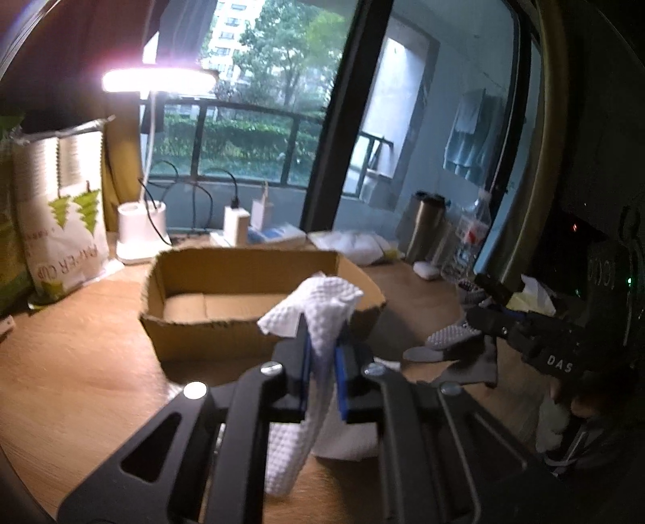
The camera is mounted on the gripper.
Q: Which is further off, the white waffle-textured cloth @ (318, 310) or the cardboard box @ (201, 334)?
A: The farther one is the cardboard box.
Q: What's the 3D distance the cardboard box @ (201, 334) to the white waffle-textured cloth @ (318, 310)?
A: I get 141 millimeters.
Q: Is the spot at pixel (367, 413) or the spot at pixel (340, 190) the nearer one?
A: The spot at pixel (367, 413).
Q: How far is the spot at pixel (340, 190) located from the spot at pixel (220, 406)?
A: About 596 millimeters apart.
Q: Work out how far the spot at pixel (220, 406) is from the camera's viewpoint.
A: Looks like 65 millimeters.
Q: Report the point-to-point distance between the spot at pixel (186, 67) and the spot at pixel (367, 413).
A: Estimated: 343 millimeters.
